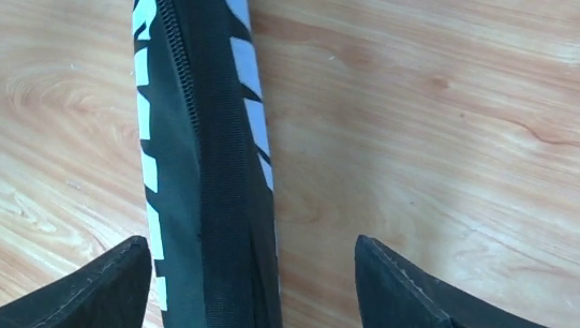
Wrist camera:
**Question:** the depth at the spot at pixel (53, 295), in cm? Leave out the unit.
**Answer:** 9.0

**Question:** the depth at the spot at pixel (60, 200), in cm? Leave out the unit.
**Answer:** 32.5

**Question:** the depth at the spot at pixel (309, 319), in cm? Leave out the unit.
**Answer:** 26.8

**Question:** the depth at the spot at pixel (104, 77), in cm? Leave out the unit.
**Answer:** 32.5

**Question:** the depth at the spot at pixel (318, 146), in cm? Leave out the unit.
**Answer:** 27.8

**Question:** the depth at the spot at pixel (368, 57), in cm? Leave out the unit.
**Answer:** 27.7

